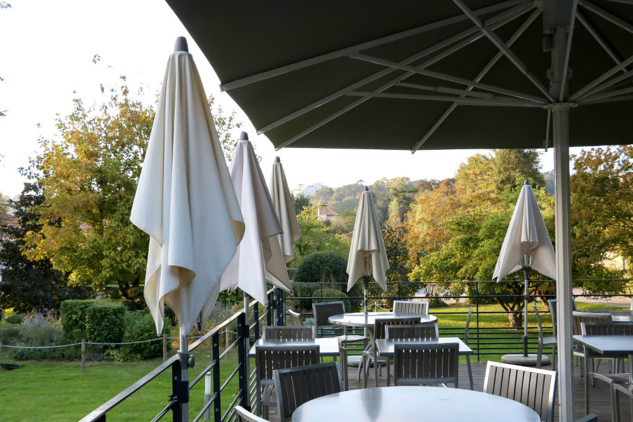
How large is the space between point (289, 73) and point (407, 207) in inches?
1172

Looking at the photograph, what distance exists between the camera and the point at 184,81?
2.31 meters

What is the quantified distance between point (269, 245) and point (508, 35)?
2.13 meters

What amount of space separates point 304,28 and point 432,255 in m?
13.2

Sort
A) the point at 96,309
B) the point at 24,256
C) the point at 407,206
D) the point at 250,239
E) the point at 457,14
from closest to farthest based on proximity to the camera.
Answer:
the point at 457,14
the point at 250,239
the point at 96,309
the point at 24,256
the point at 407,206

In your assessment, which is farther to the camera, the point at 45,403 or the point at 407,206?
the point at 407,206

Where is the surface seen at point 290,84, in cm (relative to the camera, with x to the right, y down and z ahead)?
(-16, -78, 338)

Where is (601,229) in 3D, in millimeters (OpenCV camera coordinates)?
(6726, 433, 13016)

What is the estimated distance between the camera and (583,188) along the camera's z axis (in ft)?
42.0

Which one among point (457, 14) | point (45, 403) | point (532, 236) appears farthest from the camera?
point (45, 403)

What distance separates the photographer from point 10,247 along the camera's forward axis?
62.8 feet

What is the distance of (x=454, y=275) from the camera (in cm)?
1474

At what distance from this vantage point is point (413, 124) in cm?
448

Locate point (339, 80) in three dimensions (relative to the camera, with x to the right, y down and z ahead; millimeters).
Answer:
(150, -849, 3574)

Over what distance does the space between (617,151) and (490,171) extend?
38.8 feet

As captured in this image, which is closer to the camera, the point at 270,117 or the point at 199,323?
the point at 199,323

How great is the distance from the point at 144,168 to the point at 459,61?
8.14ft

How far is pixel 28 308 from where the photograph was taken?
1839 centimetres

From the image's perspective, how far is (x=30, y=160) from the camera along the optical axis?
20.9m

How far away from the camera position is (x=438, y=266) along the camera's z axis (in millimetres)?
14812

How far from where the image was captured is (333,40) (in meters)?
2.94

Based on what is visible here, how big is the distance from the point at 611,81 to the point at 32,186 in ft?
67.9
